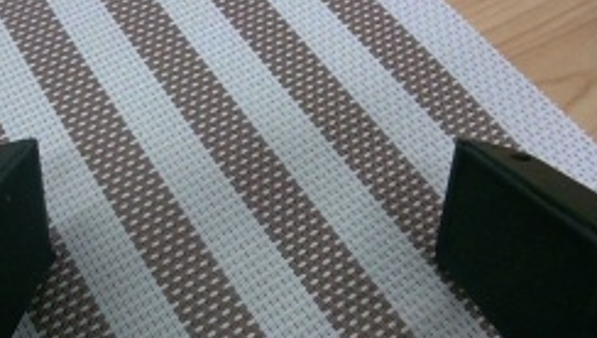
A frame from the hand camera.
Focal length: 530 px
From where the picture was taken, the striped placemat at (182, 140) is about 10.9cm away.
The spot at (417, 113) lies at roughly 12.1cm from the camera.
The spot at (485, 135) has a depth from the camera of 12.1cm.
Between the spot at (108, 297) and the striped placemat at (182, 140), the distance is 3.5cm.
